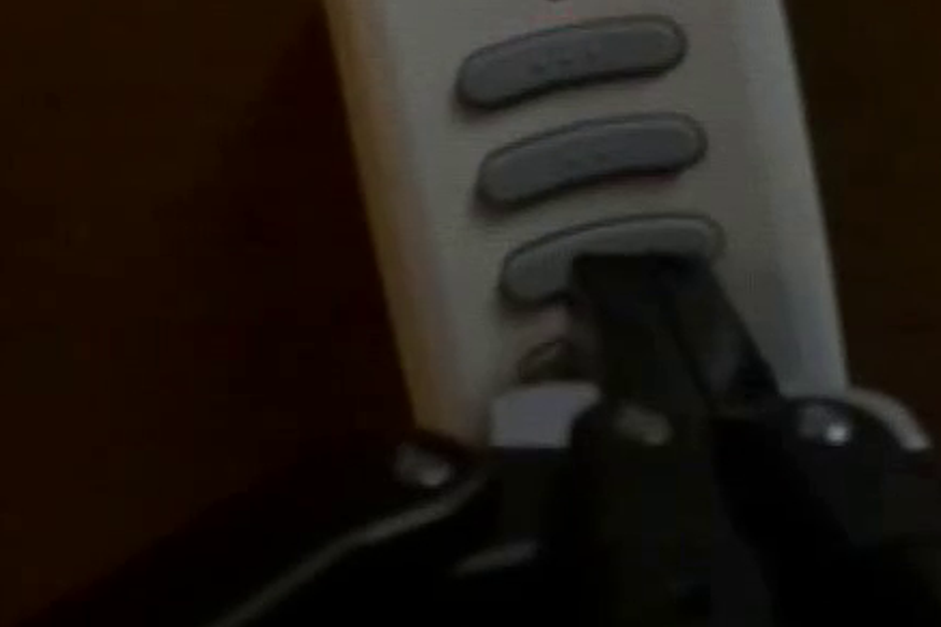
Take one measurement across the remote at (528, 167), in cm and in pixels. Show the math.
Actual size ≈ 5.0 cm
Opposite edges: (364, 198), (805, 115)
Size in the image = sqrt((805 - 364)^2 + (198 - 115)^2) = 449 px
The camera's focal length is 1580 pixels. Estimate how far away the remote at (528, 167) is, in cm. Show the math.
Distance from the camera = focal length * actual size / size in the image = 1580 * 5.0 / 449 = 17.6 cm
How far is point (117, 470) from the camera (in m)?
0.202
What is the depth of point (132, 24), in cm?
19.6
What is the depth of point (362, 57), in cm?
17.8
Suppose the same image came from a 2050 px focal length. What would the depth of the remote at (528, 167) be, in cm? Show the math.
Distance from the camera = focal length * actual size / size in the image = 2050 * 5.0 / 449 = 22.8 cm
